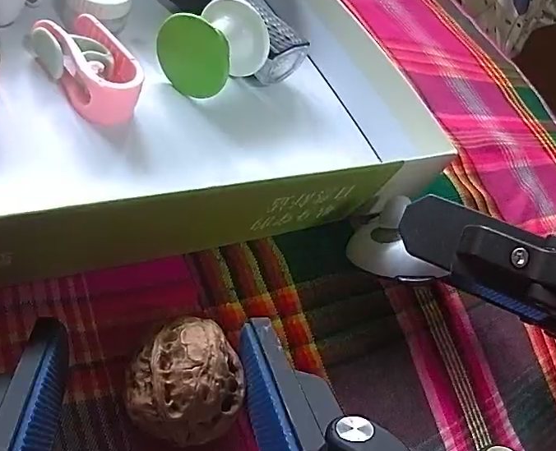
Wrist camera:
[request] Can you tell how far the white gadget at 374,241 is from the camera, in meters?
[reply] ~0.173 m
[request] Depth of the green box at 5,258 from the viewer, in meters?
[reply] ~0.105 m
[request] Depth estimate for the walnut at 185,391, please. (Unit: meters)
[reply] ~0.105 m
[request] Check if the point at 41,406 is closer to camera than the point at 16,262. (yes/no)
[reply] yes
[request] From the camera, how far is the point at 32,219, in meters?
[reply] ~0.097 m
